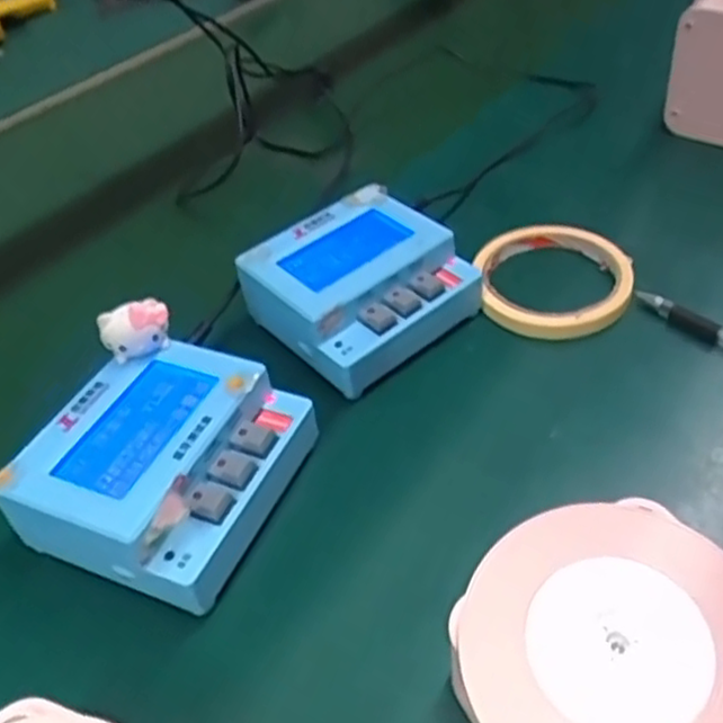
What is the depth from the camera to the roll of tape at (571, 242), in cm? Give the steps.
Edge pixels: (474, 266), (633, 267)
True size across the line of sight ≈ 9.5 cm
Size in pixels = √((633 - 474)² + (267 - 266)²) = 159 px
Focal length ≈ 770 px
Distance from the camera = focal length · true size / size in pixels = 770 · 9.5 / 159 = 46.0 cm
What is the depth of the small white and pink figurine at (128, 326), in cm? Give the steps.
Edge pixels: (100, 341), (169, 316)
True size across the line of sight ≈ 3.5 cm
Size in pixels = √((169 - 100)² + (341 - 316)²) = 73 px
Distance from the camera = focal length · true size / size in pixels = 770 · 3.5 / 73 = 36.9 cm
